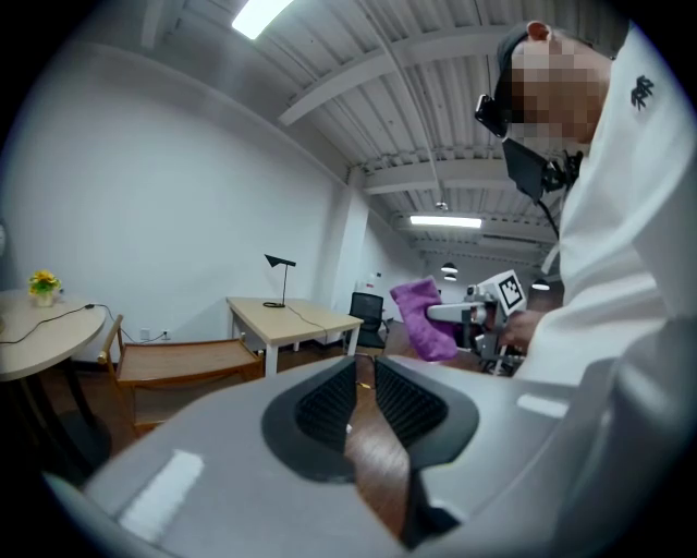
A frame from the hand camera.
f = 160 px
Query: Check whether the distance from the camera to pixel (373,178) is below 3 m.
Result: yes
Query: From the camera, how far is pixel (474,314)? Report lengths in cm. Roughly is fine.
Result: Roughly 21 cm.
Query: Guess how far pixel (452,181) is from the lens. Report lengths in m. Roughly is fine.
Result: Roughly 1.57 m.
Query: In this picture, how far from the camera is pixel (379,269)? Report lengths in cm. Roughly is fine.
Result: The camera is 334 cm from pixel (379,269).
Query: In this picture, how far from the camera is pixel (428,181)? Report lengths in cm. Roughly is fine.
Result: I'd estimate 169 cm.
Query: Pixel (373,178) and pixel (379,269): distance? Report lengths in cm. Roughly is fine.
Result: They're about 176 cm apart.
